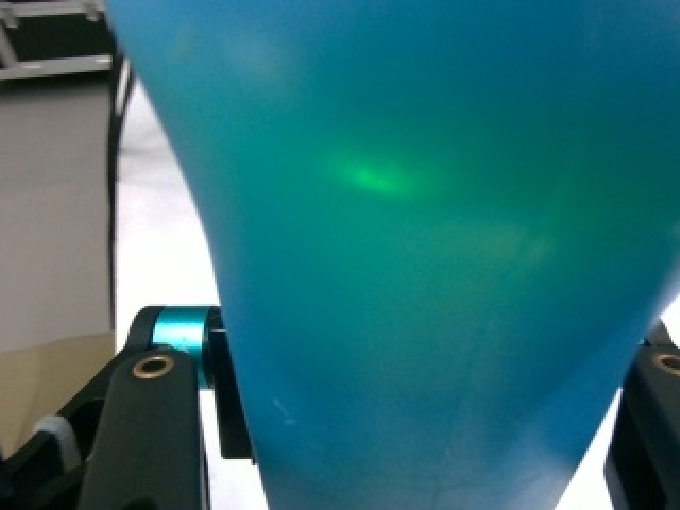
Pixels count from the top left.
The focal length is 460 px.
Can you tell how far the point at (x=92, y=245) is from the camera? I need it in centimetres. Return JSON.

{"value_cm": 135.0}

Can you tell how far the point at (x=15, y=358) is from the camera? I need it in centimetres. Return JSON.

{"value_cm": 42.7}

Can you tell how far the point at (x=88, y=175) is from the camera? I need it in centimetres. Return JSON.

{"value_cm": 159.5}

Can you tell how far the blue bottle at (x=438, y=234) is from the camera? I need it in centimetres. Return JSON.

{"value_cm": 4.4}

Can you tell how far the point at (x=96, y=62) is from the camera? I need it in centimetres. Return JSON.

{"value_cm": 188.6}

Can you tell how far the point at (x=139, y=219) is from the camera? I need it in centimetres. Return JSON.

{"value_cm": 37.2}

